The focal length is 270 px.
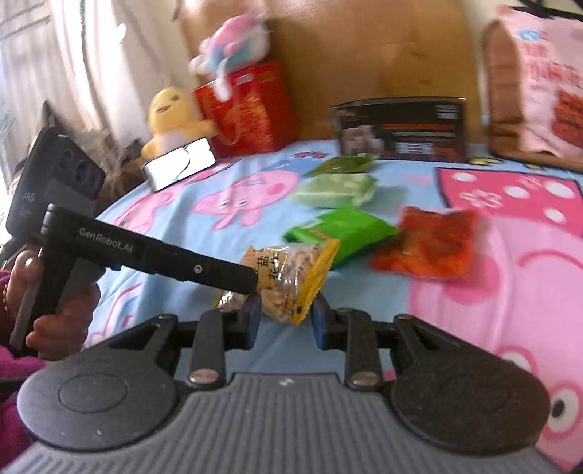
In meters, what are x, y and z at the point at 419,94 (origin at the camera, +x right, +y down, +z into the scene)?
(0.253, -0.263, 0.412)

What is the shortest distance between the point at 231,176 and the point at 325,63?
31.2 centimetres

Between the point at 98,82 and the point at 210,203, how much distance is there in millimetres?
965

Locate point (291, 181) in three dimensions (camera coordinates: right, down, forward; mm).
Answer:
(10, -75, 373)

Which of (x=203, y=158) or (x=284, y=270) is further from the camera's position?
(x=203, y=158)

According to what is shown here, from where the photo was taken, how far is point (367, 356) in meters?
0.065

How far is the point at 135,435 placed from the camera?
0.112 ft

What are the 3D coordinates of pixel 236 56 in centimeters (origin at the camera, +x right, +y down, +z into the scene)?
(-9.6, -35.8, 45.5)

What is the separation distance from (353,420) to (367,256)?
16.3 centimetres

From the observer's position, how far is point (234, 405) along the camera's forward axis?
47 millimetres

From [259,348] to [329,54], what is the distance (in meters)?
0.544

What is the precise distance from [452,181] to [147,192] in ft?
1.954

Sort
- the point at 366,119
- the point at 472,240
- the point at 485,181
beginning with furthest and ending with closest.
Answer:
the point at 366,119, the point at 485,181, the point at 472,240

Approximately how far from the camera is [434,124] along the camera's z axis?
0.289m

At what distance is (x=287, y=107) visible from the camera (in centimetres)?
57.0

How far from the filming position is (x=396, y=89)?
43.2 centimetres

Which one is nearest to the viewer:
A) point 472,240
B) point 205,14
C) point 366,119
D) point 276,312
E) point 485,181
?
point 276,312

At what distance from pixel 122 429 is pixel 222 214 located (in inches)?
12.31

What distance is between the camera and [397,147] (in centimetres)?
33.8

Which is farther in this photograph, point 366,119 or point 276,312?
point 366,119

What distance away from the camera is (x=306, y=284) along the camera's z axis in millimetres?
134

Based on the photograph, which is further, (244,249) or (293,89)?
(293,89)

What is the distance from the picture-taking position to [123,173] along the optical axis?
30.29 inches
